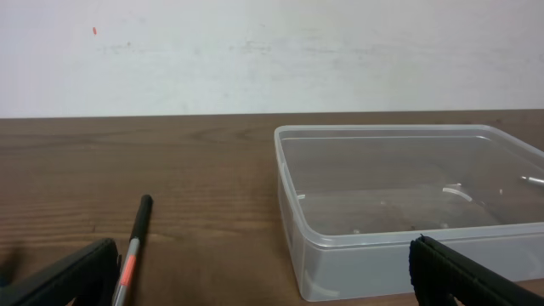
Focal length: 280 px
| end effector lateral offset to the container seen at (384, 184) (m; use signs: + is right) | +0.163 |
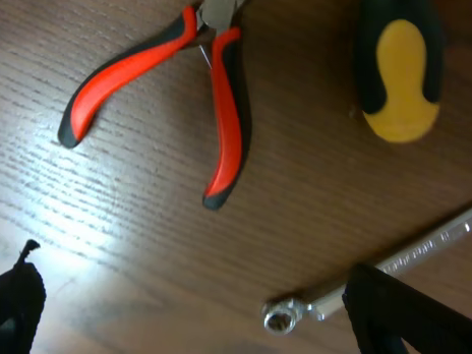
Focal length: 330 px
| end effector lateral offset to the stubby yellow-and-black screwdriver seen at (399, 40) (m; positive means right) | +0.074 |
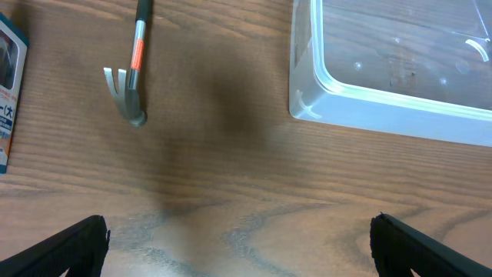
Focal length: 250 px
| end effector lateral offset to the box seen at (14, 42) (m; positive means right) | -0.212 |
